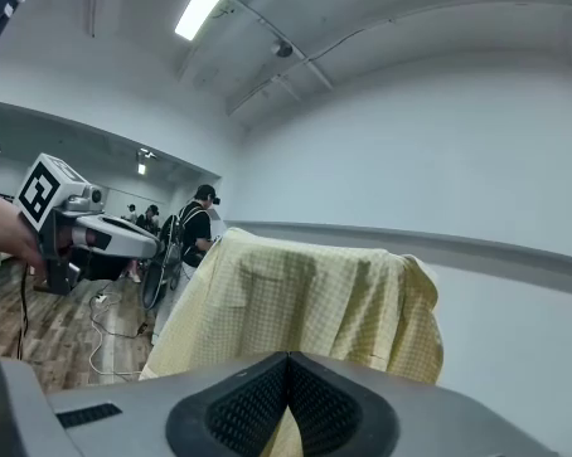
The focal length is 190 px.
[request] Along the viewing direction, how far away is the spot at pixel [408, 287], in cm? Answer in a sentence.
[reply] The camera's distance to the spot at pixel [408, 287] comes out to 19.5 cm.
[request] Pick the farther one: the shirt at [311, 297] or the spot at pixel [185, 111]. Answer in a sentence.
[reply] Comparing how far the shirt at [311, 297] and the spot at pixel [185, 111] are from the camera, the farther is the spot at pixel [185, 111].
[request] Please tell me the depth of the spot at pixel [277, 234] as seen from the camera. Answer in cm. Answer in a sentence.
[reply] From the lens, the spot at pixel [277, 234] is about 202.4 cm away.
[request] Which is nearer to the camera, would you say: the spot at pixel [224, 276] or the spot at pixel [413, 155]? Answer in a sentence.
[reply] Between the spot at pixel [224, 276] and the spot at pixel [413, 155], the one closer to the camera is the spot at pixel [224, 276].
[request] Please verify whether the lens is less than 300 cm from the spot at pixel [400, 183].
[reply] yes
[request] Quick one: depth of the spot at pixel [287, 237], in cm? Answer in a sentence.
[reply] The camera sees the spot at pixel [287, 237] at a depth of 190.3 cm.
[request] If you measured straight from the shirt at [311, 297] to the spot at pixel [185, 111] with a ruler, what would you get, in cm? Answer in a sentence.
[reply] The distance from the shirt at [311, 297] to the spot at pixel [185, 111] is 323.6 cm.
